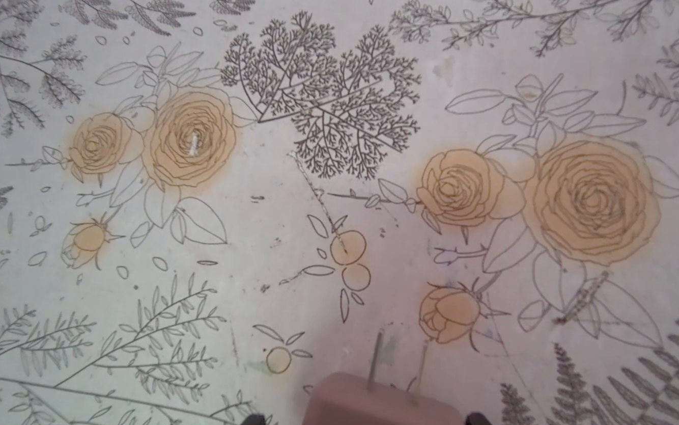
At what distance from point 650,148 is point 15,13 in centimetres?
27.8

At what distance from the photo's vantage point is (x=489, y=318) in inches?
4.03

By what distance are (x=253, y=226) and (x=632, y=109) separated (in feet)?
0.446

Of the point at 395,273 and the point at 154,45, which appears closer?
the point at 395,273

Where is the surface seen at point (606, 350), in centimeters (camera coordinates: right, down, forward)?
(7.9, 3.8, 9.3)

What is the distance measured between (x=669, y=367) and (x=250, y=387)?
12.7cm

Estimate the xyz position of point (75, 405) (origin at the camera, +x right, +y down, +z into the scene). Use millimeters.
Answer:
(-94, 65, 125)

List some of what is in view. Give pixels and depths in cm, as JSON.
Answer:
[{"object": "prongs", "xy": [376, 368], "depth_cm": 10.6}]

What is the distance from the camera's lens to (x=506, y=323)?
0.101 meters

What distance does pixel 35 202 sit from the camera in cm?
15.3

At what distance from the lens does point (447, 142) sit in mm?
121

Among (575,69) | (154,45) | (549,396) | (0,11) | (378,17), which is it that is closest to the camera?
(549,396)

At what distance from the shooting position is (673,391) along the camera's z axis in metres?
0.087

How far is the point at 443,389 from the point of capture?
0.327 ft

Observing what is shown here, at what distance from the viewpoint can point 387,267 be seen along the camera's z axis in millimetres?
114

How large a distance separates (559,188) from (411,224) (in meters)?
0.050

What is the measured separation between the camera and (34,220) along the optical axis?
0.150 metres

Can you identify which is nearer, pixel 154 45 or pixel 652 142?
pixel 652 142
